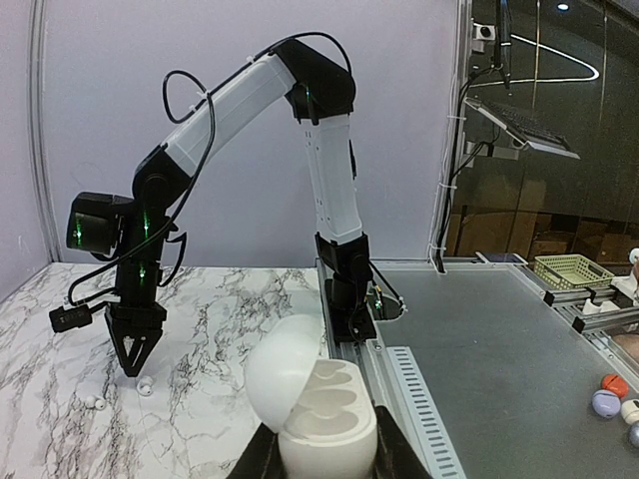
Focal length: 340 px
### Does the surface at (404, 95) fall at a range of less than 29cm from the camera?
no

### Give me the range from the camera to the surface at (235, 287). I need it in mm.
Maybe 650mm.

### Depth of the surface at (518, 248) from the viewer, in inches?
The camera is 108.8in from the surface at (518, 248).

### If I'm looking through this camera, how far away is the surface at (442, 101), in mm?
673mm, roughly.

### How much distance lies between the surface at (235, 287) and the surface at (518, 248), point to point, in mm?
About 2882mm, straight-line.

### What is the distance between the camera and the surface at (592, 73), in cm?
That's 215.8cm.

